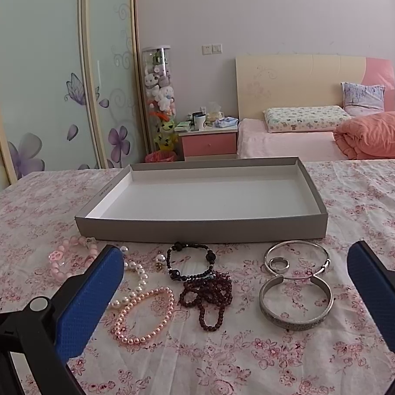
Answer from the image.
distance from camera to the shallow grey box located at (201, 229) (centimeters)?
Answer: 30.9 centimeters
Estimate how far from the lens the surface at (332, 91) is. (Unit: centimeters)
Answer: 195.9 centimeters
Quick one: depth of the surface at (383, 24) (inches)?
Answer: 64.4 inches
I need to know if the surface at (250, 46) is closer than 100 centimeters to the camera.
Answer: nope
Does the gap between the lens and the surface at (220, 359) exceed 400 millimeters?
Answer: nope
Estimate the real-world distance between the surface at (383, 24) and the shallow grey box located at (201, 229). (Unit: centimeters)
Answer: 265.7 centimeters
